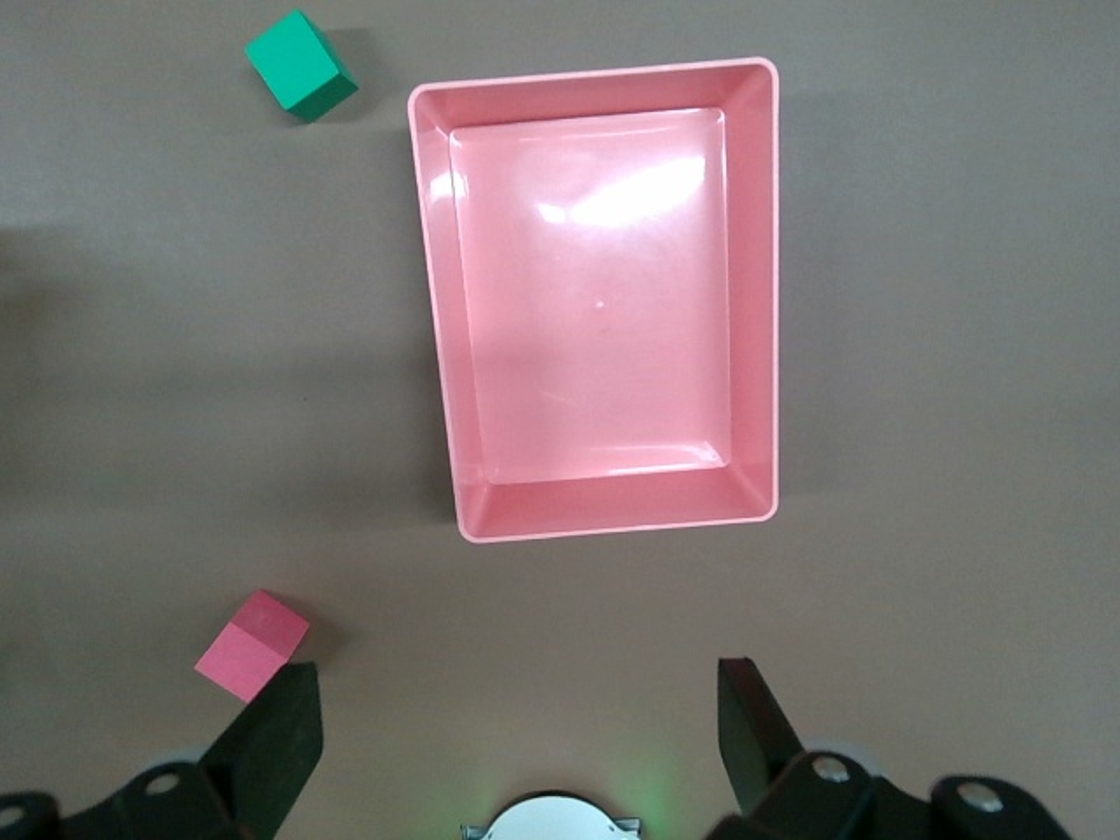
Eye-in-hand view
depth of the pink tray: 52.5 cm
width (the pink tray): 24.2 cm
